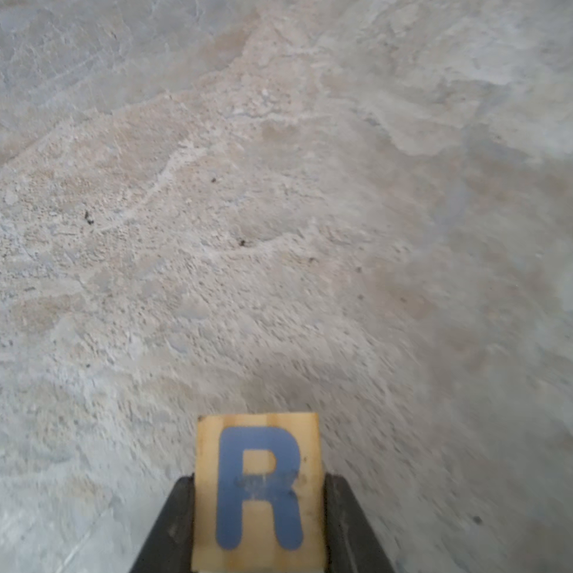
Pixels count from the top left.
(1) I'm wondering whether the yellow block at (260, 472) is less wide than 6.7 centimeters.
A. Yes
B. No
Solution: A
